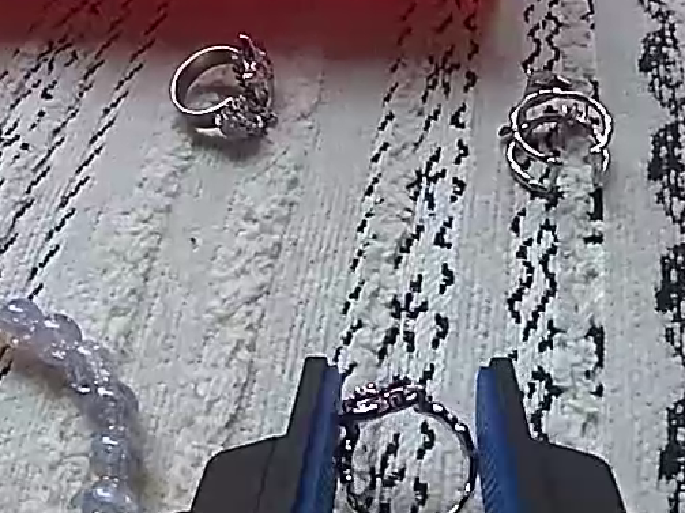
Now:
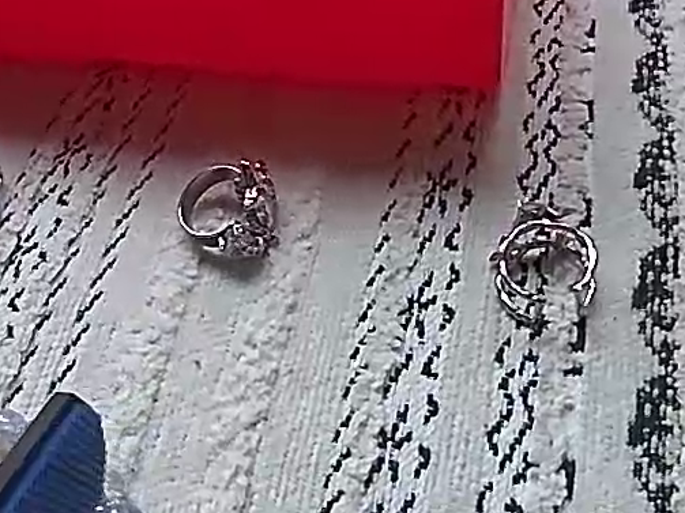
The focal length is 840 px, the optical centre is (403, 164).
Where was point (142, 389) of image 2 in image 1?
[132, 269]
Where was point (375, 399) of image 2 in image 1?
[386, 269]
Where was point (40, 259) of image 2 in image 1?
[22, 149]
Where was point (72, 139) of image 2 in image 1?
[57, 39]
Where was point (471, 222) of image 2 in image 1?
[477, 102]
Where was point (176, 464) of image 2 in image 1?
[171, 343]
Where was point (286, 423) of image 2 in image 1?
[291, 297]
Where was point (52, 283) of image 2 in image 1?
[34, 172]
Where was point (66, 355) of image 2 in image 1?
[48, 241]
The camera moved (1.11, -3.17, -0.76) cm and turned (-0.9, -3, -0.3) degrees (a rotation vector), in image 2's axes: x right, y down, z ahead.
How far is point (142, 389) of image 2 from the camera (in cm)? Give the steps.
Same point in image 1: (132, 269)
Lens distortion: too large to triangulate
Depth by eye ≈ 17.6 cm
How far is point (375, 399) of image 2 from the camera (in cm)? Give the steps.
Same point in image 1: (386, 269)
Lens distortion: too large to triangulate
Depth by eye ≈ 17.2 cm
